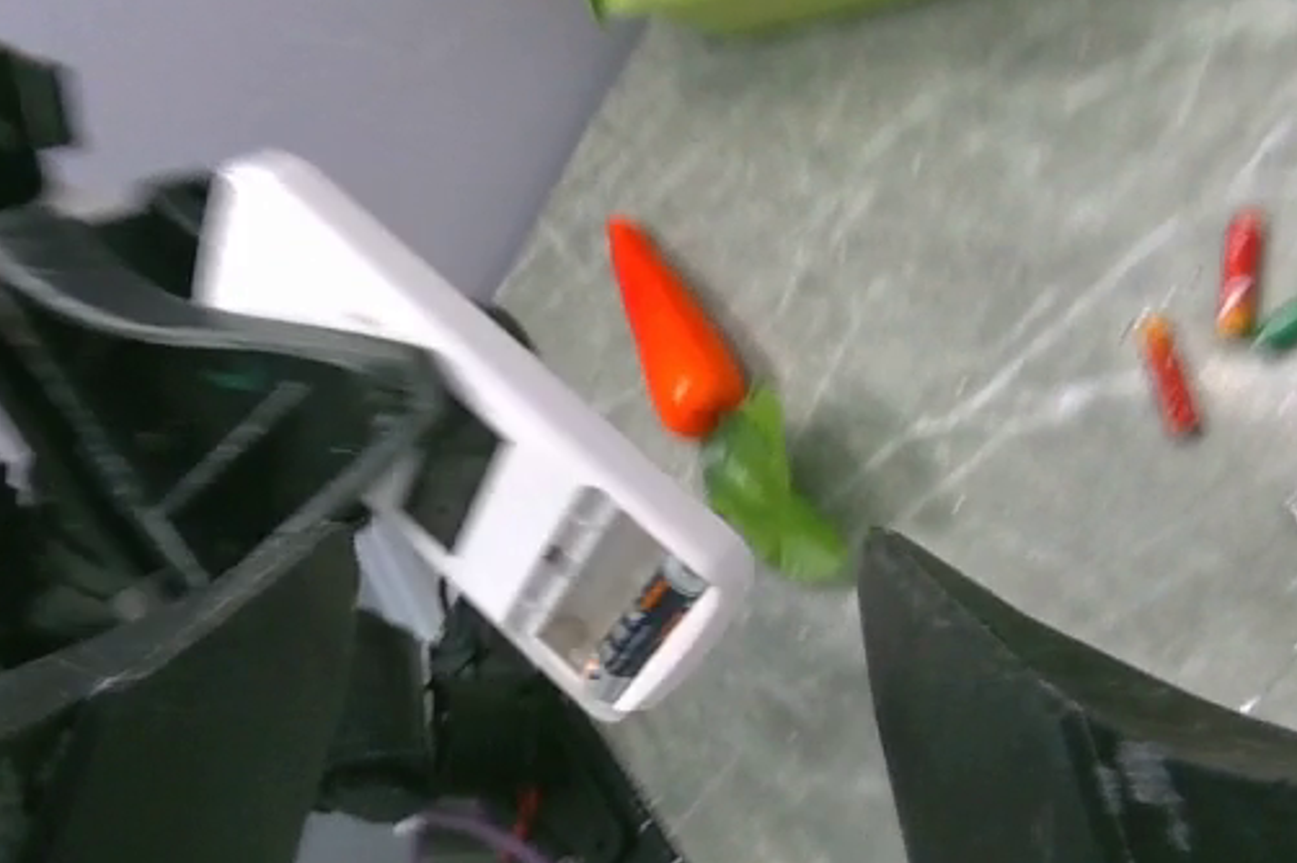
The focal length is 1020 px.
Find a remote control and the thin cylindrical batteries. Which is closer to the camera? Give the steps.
Remote control: at (546, 468), depth ≈ 18.8 cm
Thin cylindrical batteries: at (1163, 375), depth ≈ 35.7 cm
Comparison: 18.8 < 35.7
Closer to the camera: remote control
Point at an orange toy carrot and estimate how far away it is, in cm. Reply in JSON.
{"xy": [673, 342], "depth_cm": 50.3}
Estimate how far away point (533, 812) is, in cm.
52.7
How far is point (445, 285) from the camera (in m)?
0.200
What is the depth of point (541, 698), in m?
0.541
